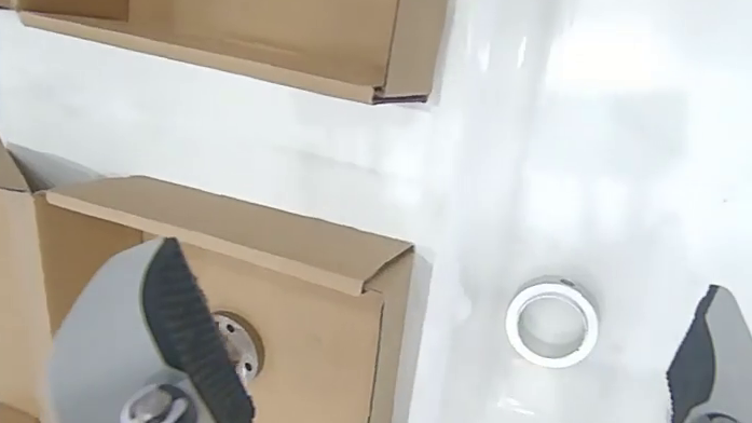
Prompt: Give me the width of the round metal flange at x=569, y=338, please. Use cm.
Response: 4.9

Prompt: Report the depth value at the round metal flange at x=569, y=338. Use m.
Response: 0.290

